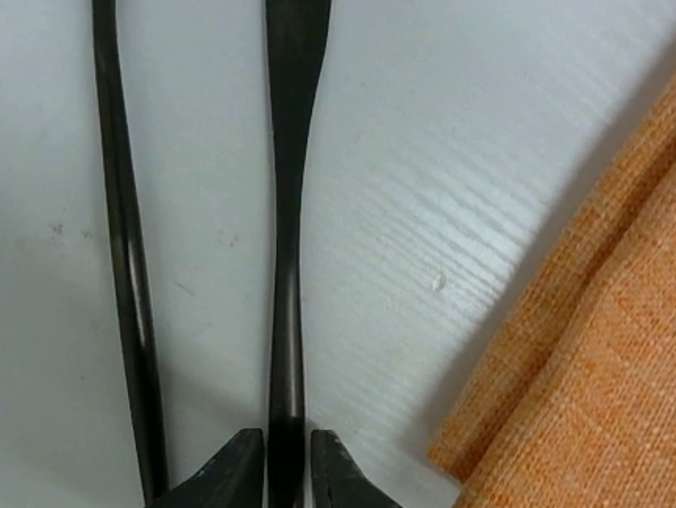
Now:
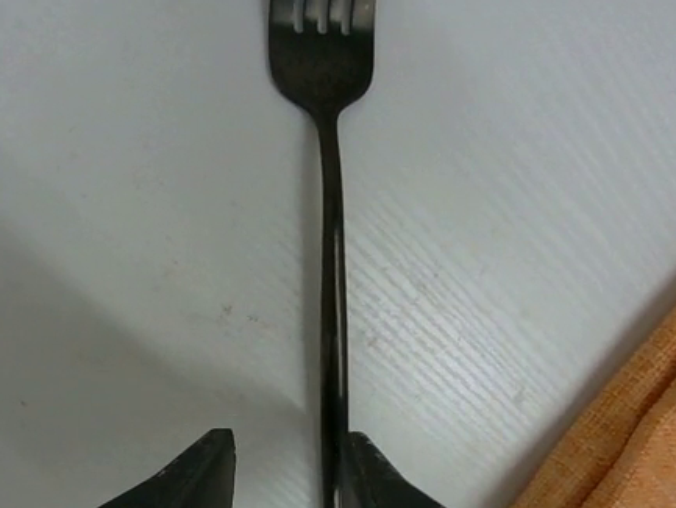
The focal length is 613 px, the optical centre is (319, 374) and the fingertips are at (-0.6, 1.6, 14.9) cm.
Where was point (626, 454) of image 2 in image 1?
[569, 330]
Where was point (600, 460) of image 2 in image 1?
[539, 344]
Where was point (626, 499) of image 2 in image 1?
[569, 386]
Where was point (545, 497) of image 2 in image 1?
[476, 400]
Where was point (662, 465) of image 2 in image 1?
[613, 335]
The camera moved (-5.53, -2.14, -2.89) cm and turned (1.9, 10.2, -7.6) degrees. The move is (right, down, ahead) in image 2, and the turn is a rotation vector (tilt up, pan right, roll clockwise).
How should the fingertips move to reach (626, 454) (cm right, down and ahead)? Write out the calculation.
Same point in image 1: (569, 330)
Lens distortion: small
Without the rotation = (569, 330) rotated by (-1.9, -10.2, 7.6) degrees = (451, 377)
Parallax in x = 451 - 626 = -175 px
Pixels from centre = 451 - 319 = 132 px
Depth = (focal length * move right - pixels from centre * move ahead) / parallax = (613 * (-5.53) - 132 * (-2.89)) / (-175) = (-3389.89 - (-381.48)) / (-175) = -3008.41 / (-175) = 17.2 cm
Right of the camera = (x - centre x) * depth / focal length = (626 - 319) * 17.2 / 613 = 8.6 cm
Down from the camera = (y - centre y) * depth / focal length = (454 - 374) * 17.2 / 613 = 2.2 cm
Offset = (right, down, depth) - fingertips = (8.6, 2.2, 17.2) - (-0.6, 1.6, 14.9) = (9.2, 0.6, 2.3) cm
Between the fingers? no
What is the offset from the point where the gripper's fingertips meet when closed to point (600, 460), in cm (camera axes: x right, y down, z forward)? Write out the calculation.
Same point in image 1: (539, 344)
Lens distortion: small
Without the rotation = (539, 344) rotated by (-1.9, -10.2, 7.6) degrees = (423, 386)
Parallax in x = 423 - 600 = -177 px
Pixels from centre = 423 - 319 = 104 px
Depth = (focal length * move right - pixels from centre * move ahead) / parallax = (613 * (-5.53) - 104 * (-2.89)) / (-177) = (-3389.89 - (-300.56)) / (-177) = -3089.33 / (-177) = 17.5 cm
Right of the camera = (x - centre x) * depth / focal length = (600 - 319) * 17.5 / 613 = 8.0 cm
Down from the camera = (y - centre y) * depth / focal length = (460 - 374) * 17.5 / 613 = 2.5 cm
Offset = (right, down, depth) - fingertips = (8.0, 2.5, 17.5) - (-0.6, 1.6, 14.9) = (8.6, 0.9, 2.6) cm
Between the fingers? no
